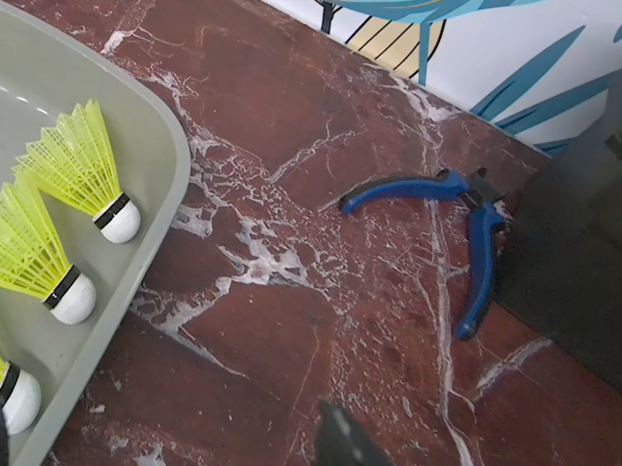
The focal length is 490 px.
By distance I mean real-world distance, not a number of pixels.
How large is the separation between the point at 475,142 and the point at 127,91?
0.340 metres

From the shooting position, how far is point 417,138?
0.474 m

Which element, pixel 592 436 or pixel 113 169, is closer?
pixel 113 169

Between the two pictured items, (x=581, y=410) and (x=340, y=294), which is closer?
(x=340, y=294)

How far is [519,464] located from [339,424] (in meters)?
0.291

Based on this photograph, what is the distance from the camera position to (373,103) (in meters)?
0.475

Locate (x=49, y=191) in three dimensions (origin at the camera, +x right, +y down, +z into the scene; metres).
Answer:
(-0.154, -0.021, 0.262)

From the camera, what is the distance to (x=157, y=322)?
283 millimetres

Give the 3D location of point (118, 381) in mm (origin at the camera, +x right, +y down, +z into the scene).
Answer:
(-103, 75, 257)

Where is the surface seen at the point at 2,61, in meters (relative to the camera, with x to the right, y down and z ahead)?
(-0.211, -0.110, 0.285)

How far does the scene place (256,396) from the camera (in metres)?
0.293

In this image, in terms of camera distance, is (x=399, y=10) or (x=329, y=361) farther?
(x=399, y=10)

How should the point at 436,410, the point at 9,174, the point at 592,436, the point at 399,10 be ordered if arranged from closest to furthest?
the point at 9,174 < the point at 436,410 < the point at 592,436 < the point at 399,10

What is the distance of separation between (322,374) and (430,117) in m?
0.273

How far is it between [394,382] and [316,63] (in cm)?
27.1

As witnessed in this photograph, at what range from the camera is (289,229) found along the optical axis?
0.361 metres

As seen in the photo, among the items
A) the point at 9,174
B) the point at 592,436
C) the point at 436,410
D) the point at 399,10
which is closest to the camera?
the point at 9,174

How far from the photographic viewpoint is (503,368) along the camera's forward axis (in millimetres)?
384

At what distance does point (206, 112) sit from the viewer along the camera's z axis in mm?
382

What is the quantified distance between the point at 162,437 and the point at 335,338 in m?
0.125

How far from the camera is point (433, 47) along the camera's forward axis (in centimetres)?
52.9

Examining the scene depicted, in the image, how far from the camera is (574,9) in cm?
48.3

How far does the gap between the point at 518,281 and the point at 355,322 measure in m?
0.116
